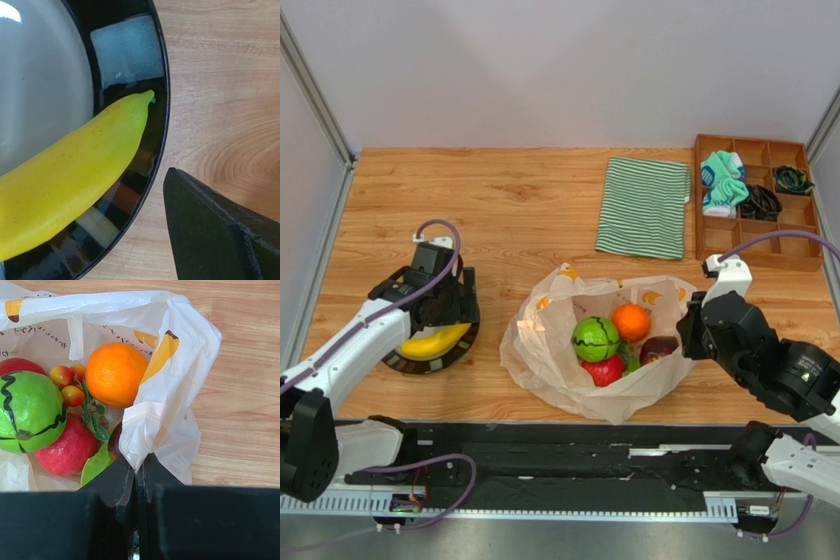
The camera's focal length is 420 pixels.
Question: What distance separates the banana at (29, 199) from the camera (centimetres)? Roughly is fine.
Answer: About 17 centimeters.

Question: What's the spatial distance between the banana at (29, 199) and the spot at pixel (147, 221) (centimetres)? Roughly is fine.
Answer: About 8 centimeters.

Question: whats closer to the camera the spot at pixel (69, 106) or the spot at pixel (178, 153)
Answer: The spot at pixel (69, 106).

